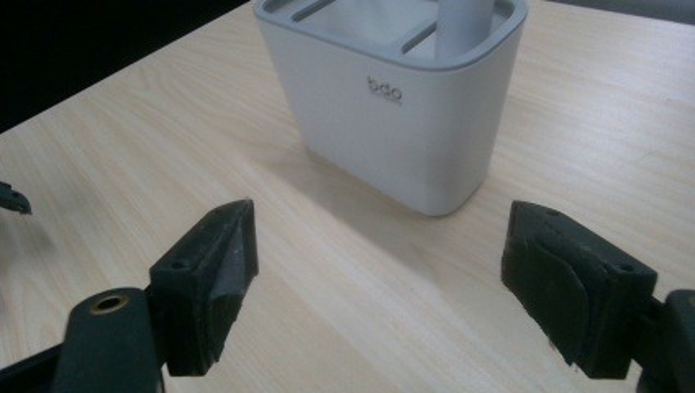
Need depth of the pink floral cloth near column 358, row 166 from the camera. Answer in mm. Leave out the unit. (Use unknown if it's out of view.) unknown
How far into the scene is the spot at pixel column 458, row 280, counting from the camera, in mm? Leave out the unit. 207
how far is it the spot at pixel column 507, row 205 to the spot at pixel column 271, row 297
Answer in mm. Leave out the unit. 163
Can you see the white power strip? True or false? False
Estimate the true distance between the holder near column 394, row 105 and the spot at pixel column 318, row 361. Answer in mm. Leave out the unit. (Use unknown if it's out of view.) 140
